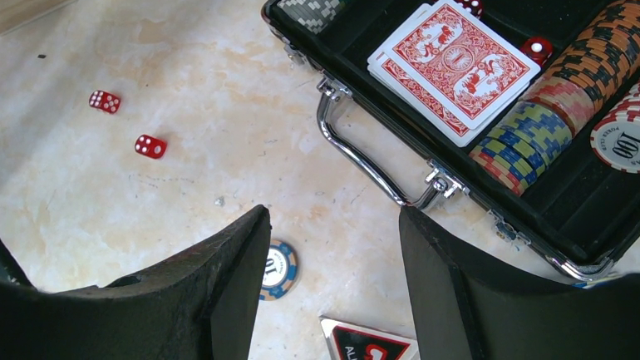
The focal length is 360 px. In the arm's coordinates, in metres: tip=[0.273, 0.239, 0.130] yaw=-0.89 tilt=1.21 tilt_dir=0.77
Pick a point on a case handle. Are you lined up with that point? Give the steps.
Case handle: at (360, 156)
Going straight down, the gripper lands at: (375, 242)
Offset right in the picture ≈ -0.009 m
Offset up in the picture ≈ 0.061 m
Picture right, in the arm's axes = (cos(yaw), sin(yaw)) = (cos(-0.89), sin(-0.89)) = (0.629, -0.777)
Picture up, in the arm's axes = (-sin(yaw), cos(yaw)) = (0.777, 0.629)
Move = offset right * picture right + offset up * picture up = -0.009 * (0.629, -0.777) + 0.061 * (0.777, 0.629) = (0.042, 0.045) m
Goal = tip + move = (0.273, 0.239) + (0.042, 0.045) = (0.315, 0.284) m
Distance to move = sqrt(0.042^2 + 0.045^2) = 0.062 m
Lined up (within 0.02 m)? 0.062 >= 0.02, so no
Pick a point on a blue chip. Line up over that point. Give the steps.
Blue chip: at (278, 268)
Going straight down, the gripper lands at: (375, 242)
Offset right in the picture ≈ -0.071 m
Offset up in the picture ≈ -0.018 m
Picture right, in the arm's axes = (cos(yaw), sin(yaw)) = (cos(-0.89), sin(-0.89)) = (0.629, -0.777)
Picture up, in the arm's axes = (-sin(yaw), cos(yaw)) = (0.777, 0.629)
Move = offset right * picture right + offset up * picture up = -0.071 * (0.629, -0.777) + (-0.018) * (0.777, 0.629) = (-0.059, 0.044) m
Goal = tip + move = (0.273, 0.239) + (-0.059, 0.044) = (0.214, 0.283) m
Distance to move = sqrt((-0.059)^2 + 0.044^2) = 0.074 m
Lined up before the move (within 0.02 m)? 0.074 >= 0.02, so no
